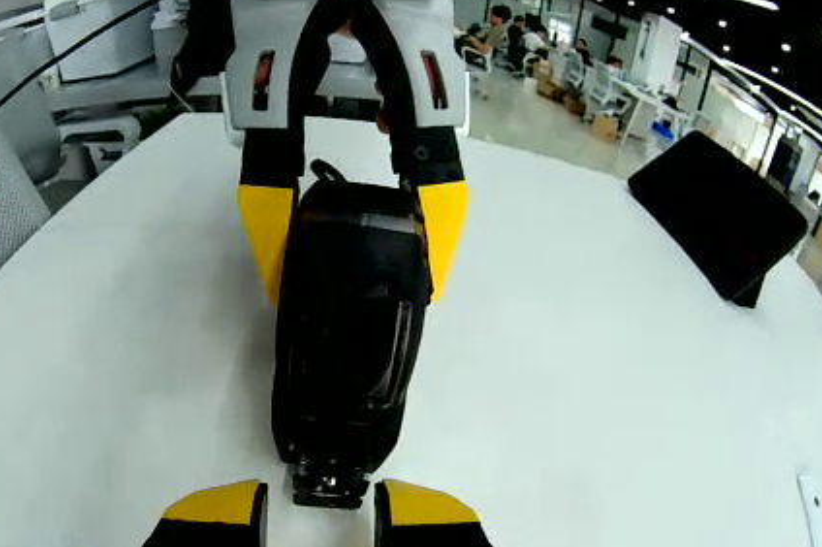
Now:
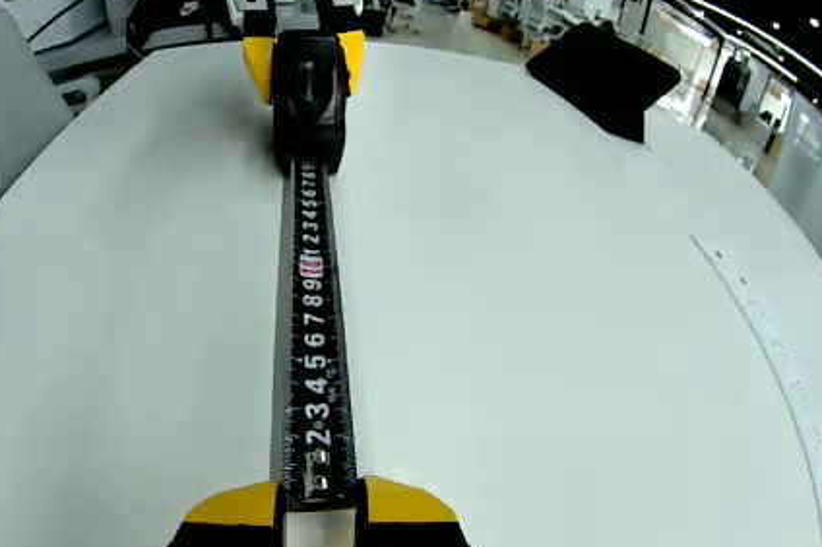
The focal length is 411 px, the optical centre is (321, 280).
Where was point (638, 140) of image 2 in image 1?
[751, 305]
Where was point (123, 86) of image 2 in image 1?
[114, 177]
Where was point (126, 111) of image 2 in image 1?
[99, 232]
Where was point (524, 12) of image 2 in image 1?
[588, 83]
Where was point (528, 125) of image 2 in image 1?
[647, 311]
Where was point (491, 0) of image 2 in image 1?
[556, 68]
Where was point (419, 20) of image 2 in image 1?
[487, 85]
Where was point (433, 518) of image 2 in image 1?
on the gripper
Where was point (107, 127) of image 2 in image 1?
[66, 259]
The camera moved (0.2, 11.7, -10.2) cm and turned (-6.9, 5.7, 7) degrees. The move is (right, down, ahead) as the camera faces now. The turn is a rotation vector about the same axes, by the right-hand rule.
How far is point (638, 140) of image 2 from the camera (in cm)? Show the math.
Same point in image 1: (751, 305)
Lens distortion: too large to triangulate
Depth ≈ 37.5 cm
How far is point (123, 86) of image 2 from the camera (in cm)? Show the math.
Same point in image 1: (114, 177)
Lens distortion: too large to triangulate
Depth ≈ 38.6 cm
